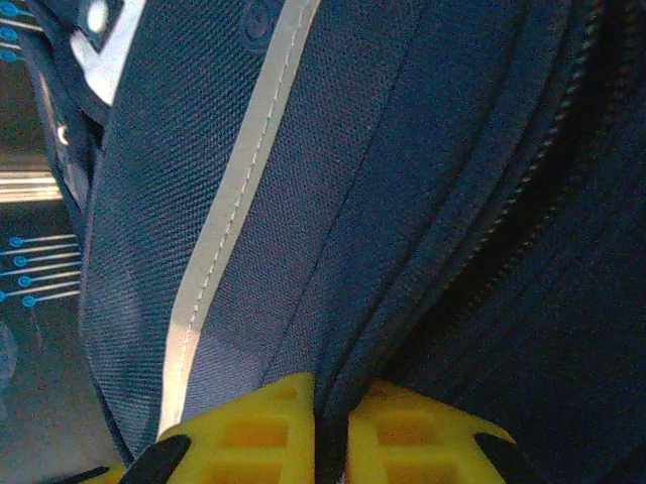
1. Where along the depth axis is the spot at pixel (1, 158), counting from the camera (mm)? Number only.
642
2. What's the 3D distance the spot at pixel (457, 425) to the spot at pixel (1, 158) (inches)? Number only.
32.2
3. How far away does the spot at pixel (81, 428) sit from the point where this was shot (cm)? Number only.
66.7
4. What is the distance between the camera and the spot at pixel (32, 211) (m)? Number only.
0.715
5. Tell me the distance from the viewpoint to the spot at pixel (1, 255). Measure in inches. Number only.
26.3
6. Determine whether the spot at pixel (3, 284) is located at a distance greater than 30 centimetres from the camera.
Yes.
